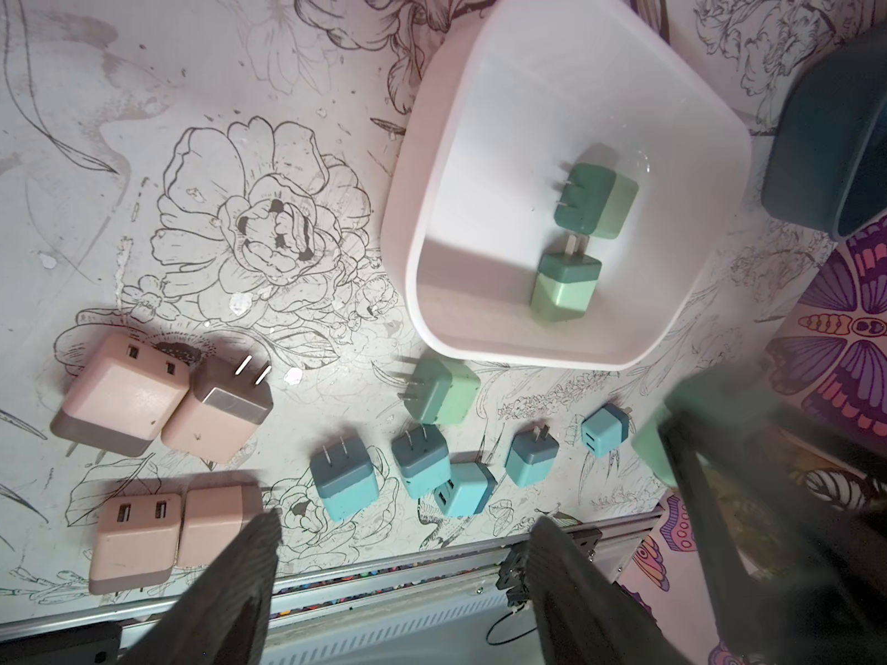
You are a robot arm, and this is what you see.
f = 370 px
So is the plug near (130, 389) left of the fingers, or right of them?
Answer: left
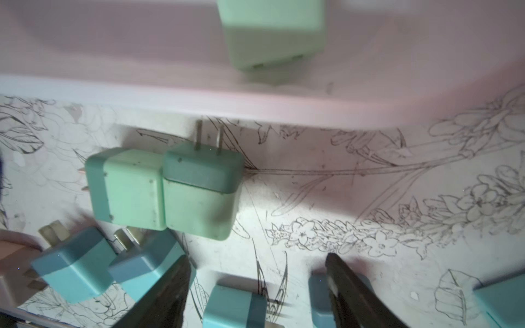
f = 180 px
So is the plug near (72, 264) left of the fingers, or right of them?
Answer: left
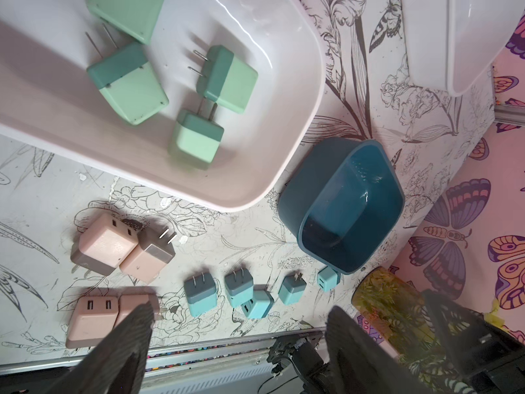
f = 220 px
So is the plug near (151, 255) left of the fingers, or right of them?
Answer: left
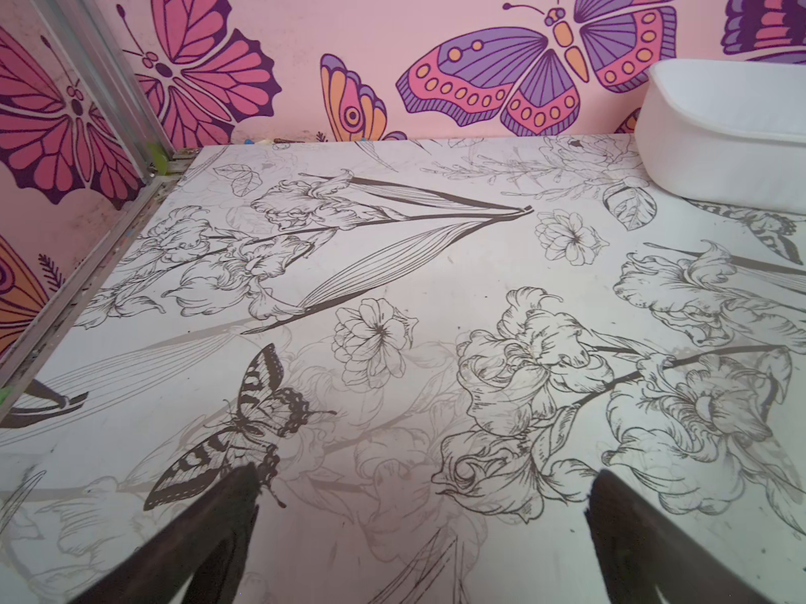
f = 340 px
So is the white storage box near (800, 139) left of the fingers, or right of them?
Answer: right
